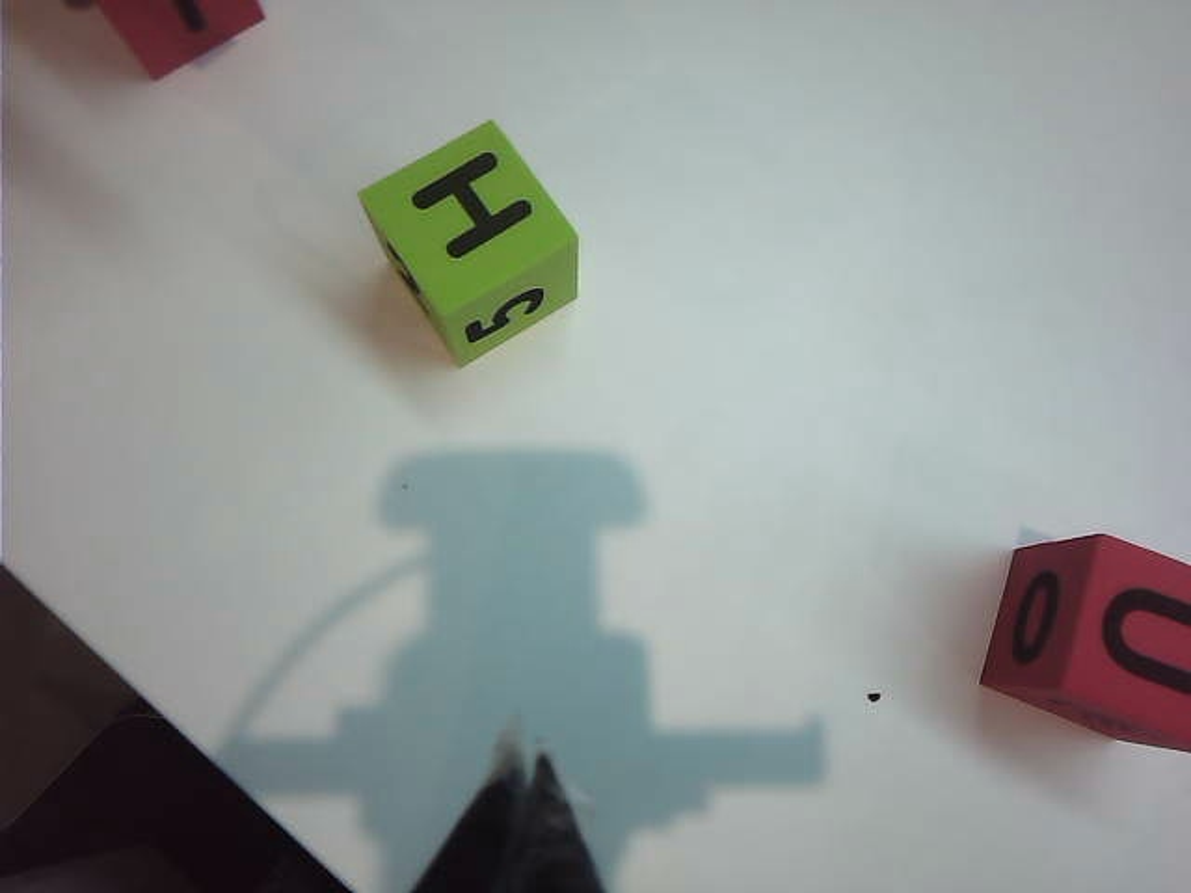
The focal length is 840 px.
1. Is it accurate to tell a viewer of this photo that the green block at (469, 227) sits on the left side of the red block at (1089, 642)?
yes
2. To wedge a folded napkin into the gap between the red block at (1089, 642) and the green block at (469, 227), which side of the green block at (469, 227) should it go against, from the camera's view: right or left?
right
